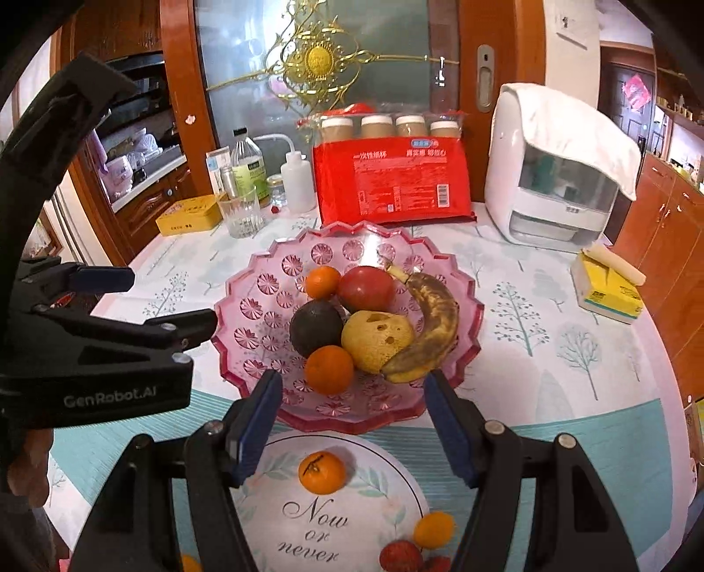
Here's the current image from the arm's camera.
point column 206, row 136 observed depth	0.532 m
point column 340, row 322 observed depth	0.274 m
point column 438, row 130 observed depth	0.398 m
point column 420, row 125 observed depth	0.394 m
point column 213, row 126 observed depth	0.521 m
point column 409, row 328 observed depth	0.243 m
